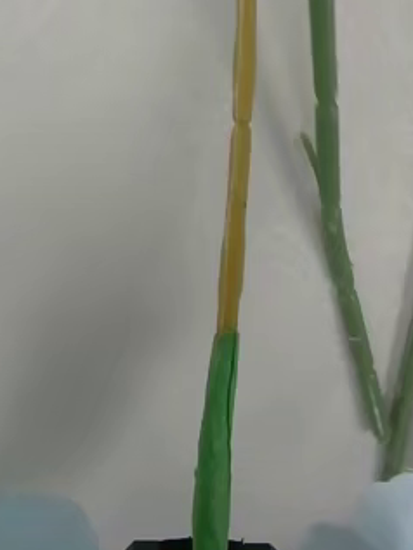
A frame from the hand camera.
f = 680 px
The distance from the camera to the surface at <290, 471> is 0.239 m.
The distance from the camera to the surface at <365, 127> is 0.184 m.
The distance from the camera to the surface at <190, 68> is 0.162 m.
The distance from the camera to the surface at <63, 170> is 0.165 m.
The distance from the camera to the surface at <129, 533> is 0.231 m.
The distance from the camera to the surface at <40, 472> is 0.208 m.
